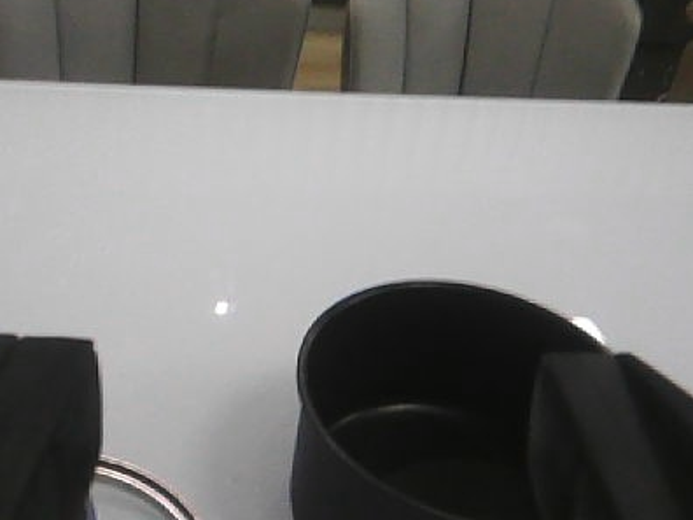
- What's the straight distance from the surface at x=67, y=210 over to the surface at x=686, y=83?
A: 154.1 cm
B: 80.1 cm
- A
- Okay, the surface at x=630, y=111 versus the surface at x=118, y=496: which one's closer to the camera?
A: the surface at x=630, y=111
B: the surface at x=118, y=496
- B
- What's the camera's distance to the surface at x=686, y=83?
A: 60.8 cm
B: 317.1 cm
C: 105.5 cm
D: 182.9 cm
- D
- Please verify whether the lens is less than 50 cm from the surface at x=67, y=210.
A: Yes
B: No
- B
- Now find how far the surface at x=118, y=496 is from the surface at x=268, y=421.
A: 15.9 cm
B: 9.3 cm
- B
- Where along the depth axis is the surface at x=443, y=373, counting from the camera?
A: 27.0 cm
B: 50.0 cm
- B
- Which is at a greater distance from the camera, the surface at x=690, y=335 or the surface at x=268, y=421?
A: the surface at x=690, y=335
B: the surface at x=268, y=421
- A
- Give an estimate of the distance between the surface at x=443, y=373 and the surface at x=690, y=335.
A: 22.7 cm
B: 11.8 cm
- A
